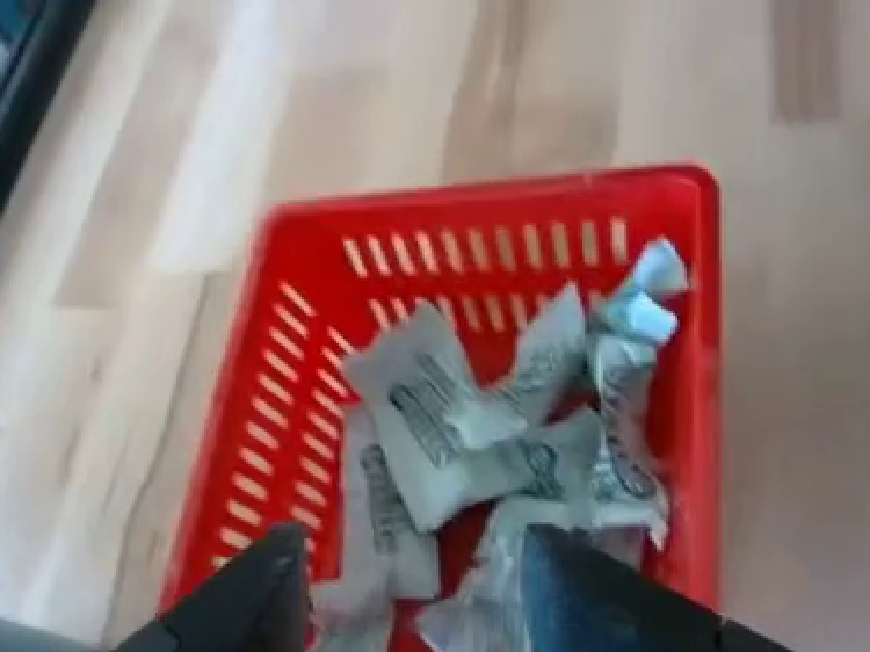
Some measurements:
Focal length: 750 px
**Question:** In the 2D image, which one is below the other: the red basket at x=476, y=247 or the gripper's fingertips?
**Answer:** The gripper's fingertips.

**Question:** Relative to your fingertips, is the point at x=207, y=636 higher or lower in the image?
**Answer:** Lower.

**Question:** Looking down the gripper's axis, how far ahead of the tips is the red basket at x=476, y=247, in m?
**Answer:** About 0.105 meters.

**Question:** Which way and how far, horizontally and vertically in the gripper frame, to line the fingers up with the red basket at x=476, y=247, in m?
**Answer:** 0.023 meters right and 0.032 meters up.

